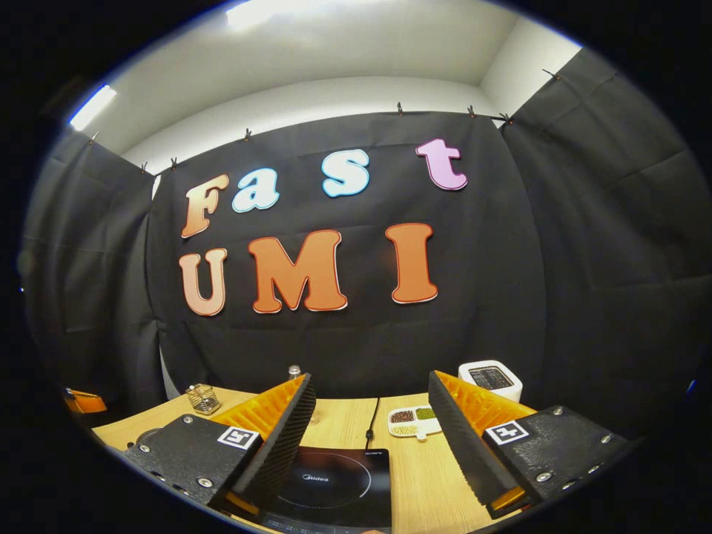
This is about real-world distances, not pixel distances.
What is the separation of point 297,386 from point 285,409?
2.9cm

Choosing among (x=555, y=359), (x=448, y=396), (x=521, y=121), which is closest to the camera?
(x=448, y=396)

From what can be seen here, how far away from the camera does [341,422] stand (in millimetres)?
553

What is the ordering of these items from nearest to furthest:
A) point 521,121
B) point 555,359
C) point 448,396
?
point 448,396 → point 555,359 → point 521,121

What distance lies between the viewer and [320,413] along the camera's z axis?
2.018 ft

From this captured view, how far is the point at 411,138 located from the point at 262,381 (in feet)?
4.414

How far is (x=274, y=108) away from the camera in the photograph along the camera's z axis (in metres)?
0.984

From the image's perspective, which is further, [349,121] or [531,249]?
[349,121]

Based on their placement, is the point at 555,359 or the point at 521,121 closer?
the point at 555,359

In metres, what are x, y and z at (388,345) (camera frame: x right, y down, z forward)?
(0.116, 0.324, 0.812)

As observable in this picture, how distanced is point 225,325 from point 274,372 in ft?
0.996

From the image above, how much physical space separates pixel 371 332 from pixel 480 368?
0.421 m

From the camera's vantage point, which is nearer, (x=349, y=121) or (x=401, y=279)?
(x=401, y=279)

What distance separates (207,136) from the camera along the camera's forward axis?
0.996m

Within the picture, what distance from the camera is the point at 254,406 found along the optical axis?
9.3 cm

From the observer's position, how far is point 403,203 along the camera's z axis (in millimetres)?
824

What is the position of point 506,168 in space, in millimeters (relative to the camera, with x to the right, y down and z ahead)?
(639, -490, 779)

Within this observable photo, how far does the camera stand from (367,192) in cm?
84.0

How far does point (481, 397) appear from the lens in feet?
0.302

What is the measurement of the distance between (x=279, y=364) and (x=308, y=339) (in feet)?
0.637

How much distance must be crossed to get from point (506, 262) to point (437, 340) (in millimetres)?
433

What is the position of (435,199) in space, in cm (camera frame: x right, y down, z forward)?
(29.5, -29.0, 81.3)

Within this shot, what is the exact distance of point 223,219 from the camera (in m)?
0.888
